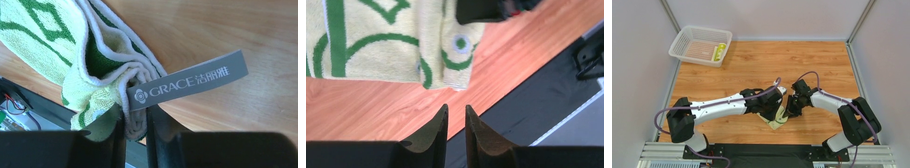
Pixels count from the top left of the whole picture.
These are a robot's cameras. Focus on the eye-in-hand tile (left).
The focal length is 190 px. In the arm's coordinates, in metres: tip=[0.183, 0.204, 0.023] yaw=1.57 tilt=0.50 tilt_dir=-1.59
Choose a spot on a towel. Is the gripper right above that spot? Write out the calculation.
Towel: pixel (41, 27)
Going straight down, the gripper lands at: (143, 87)
Offset right in the picture ≈ -0.077 m
Offset up in the picture ≈ 0.042 m
Picture right, in the arm's axes = (cos(yaw), sin(yaw)) = (cos(1.57), sin(1.57)) = (0.001, 1.000)
Picture up, in the arm's axes = (-sin(yaw), cos(yaw)) = (-1.000, 0.001)
Move = offset right × picture right + offset up × picture up = -0.077 × (0.001, 1.000) + 0.042 × (-1.000, 0.001) = (-0.042, -0.077) m
New position = tip + move = (0.183, 0.204) + (-0.042, -0.077) = (0.141, 0.127) m
Length of the move = √((-0.042)² + (-0.077)²) = 0.088 m
Lined up (within 0.02 m)? 0.088 ≥ 0.02, so no
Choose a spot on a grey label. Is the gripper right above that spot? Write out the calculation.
Grey label: pixel (189, 79)
Going straight down, the gripper lands at: (143, 87)
Offset right in the picture ≈ 0.035 m
Offset up in the picture ≈ 0.055 m
Picture right, in the arm's axes = (cos(yaw), sin(yaw)) = (cos(1.57), sin(1.57)) = (0.001, 1.000)
Picture up, in the arm's axes = (-sin(yaw), cos(yaw)) = (-1.000, 0.001)
Move = offset right × picture right + offset up × picture up = 0.035 × (0.001, 1.000) + 0.055 × (-1.000, 0.001) = (-0.055, 0.035) m
New position = tip + move = (0.183, 0.204) + (-0.055, 0.035) = (0.128, 0.239) m
Length of the move = √((-0.055)² + 0.035²) = 0.065 m
Lined up (within 0.02 m)? 0.065 ≥ 0.02, so no
